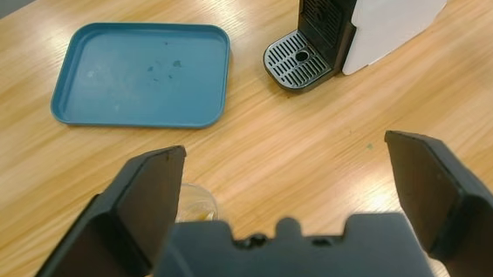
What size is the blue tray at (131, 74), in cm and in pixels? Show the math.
Real size ≈ 24.1 cm
Edge pixels: (60, 72), (226, 77)
Apparent size = sqrt((226 - 60)^2 + (77 - 72)^2) = 166 px
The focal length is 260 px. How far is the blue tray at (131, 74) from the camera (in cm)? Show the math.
Depth = focal length * real size / apparent size = 260 * 24.1 / 166 = 37.7 cm
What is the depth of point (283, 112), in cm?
37.1
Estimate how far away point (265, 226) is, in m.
0.327
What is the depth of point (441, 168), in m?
0.080
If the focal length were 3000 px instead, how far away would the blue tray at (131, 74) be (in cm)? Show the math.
Depth = focal length * real size / apparent size = 3000 * 24.1 / 166 = 435.5 cm
